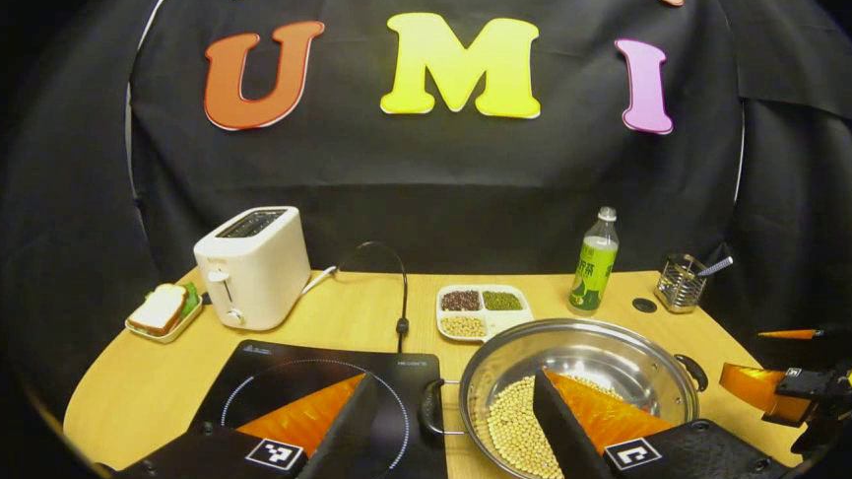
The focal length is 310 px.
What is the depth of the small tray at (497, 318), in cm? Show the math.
True size ≈ 15.7 cm
Edges: (436, 313), (531, 313)
Size in the image = 531 - 436 = 95 px
Depth = focal length × true size / size in the image = 310 × 15.7 / 95 = 51.2 cm
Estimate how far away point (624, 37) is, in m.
0.59
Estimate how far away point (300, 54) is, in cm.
51.5
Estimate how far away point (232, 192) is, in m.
0.60
